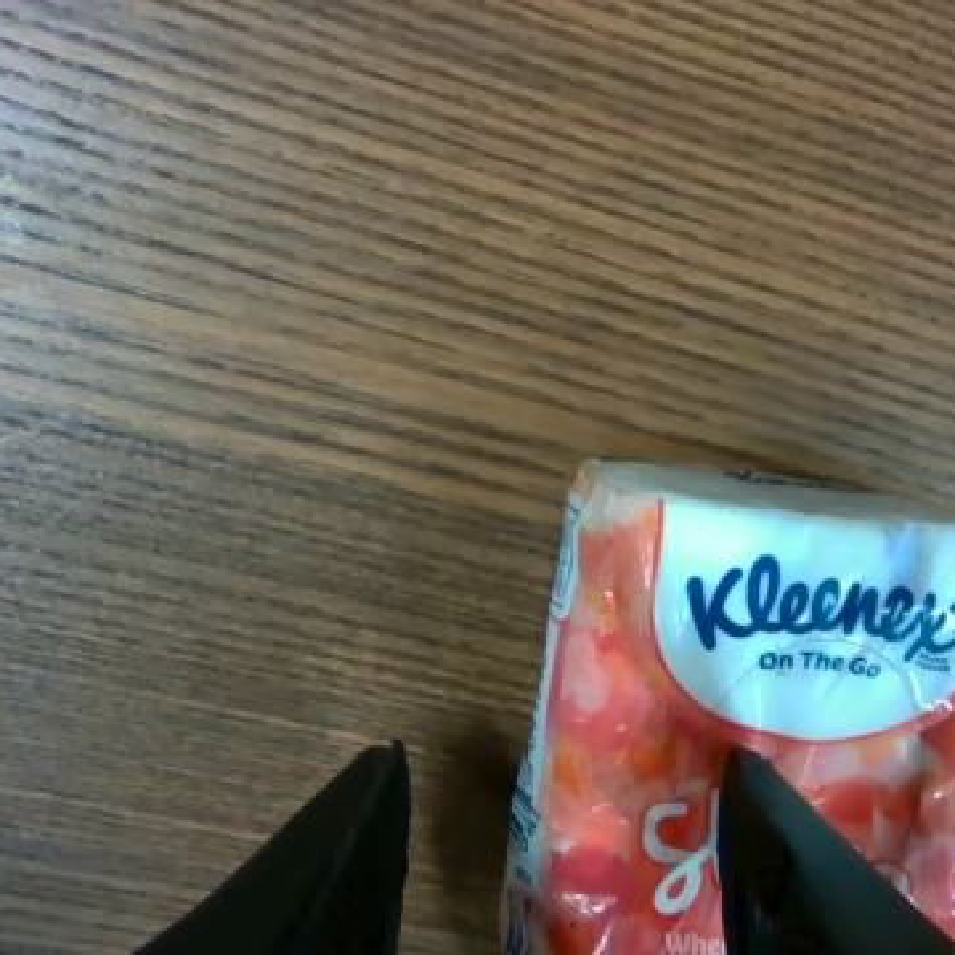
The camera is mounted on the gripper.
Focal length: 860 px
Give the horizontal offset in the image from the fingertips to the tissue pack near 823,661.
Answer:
Right 2.8 cm
